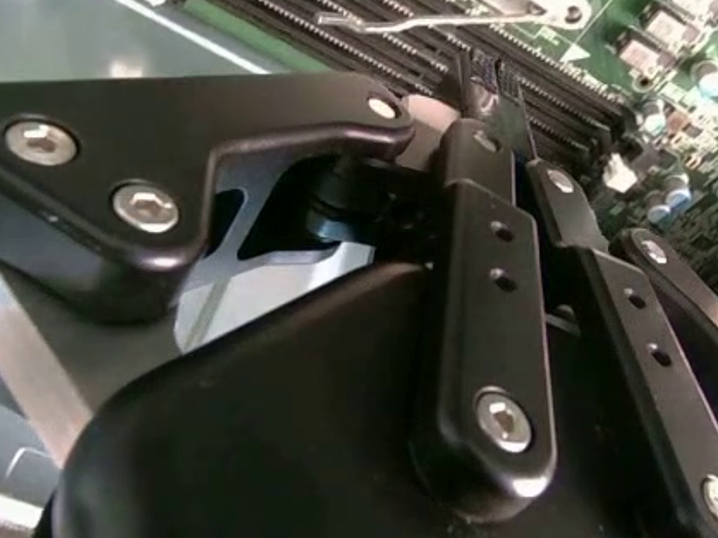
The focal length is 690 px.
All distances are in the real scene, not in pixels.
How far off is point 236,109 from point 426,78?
0.124 meters

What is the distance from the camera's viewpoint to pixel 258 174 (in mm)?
99

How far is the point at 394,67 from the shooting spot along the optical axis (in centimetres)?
21.0

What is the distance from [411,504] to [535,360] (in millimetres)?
23

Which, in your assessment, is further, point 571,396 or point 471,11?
point 471,11

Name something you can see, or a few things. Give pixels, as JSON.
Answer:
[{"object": "thin wire lever", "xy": [414, 19]}]

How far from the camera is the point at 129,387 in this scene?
67mm

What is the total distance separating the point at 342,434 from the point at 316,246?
0.170 feet

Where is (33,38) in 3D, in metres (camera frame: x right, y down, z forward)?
(-0.087, -0.062, 0.186)

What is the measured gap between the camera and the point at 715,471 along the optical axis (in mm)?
75

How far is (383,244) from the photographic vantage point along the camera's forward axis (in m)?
0.120

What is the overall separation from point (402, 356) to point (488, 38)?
5.52 inches

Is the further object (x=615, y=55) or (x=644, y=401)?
(x=615, y=55)

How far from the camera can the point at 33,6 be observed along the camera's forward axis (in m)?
0.191

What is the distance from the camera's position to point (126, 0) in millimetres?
206

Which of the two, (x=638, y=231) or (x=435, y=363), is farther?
(x=638, y=231)

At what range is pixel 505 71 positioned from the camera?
0.536 feet

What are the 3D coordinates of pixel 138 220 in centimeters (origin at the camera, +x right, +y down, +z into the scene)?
(-2.3, -0.5, 7.5)
